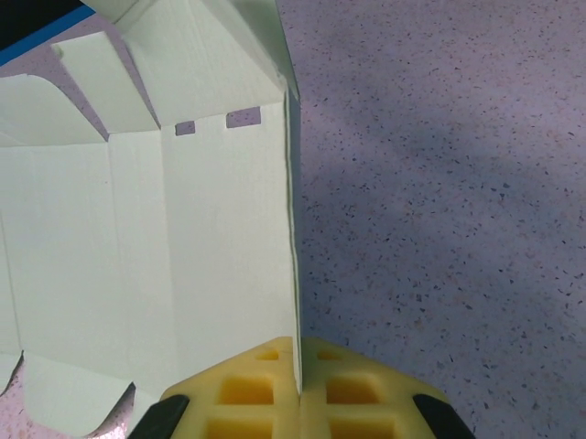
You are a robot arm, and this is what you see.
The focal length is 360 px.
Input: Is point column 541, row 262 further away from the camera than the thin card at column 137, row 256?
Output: yes
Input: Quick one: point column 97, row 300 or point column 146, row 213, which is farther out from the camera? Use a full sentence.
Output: Looking at point column 146, row 213 and point column 97, row 300, the one further back is point column 97, row 300.
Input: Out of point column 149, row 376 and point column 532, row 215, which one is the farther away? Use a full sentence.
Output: Of point column 149, row 376 and point column 532, row 215, the one with the larger depth is point column 532, row 215.
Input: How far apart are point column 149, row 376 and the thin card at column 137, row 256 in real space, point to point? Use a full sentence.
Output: The thin card at column 137, row 256 lies at a distance from point column 149, row 376 of about 64mm.
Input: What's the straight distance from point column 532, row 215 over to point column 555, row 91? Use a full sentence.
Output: Point column 532, row 215 and point column 555, row 91 sit about 125mm from each other.
